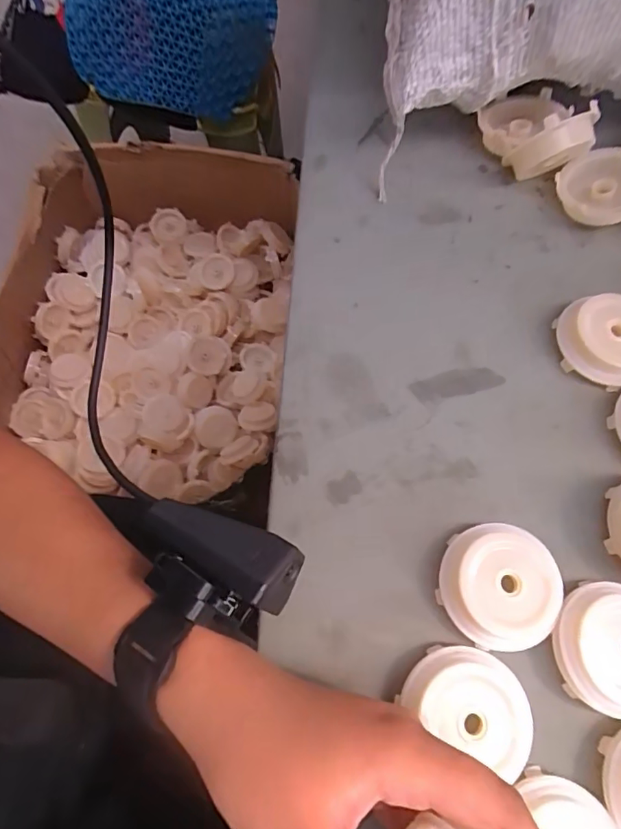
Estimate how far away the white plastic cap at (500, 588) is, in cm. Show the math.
Opposite edges: (500, 523), (500, 652)
Physical size ≈ 6.3 cm
Size in pixels = 652 − 523 = 129 px
Focal length ≈ 490 px
Distance = focal length × physical size ÷ size in pixels = 490 × 6.3 ÷ 129 = 23.9 cm
